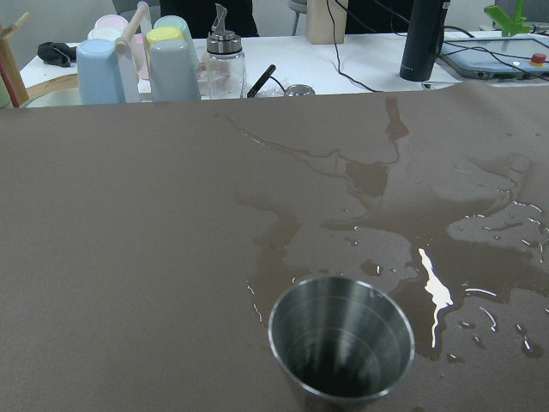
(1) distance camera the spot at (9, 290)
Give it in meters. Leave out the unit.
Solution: 0.288
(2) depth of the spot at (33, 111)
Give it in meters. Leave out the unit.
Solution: 0.518
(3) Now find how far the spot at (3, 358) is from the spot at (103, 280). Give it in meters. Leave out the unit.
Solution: 0.076
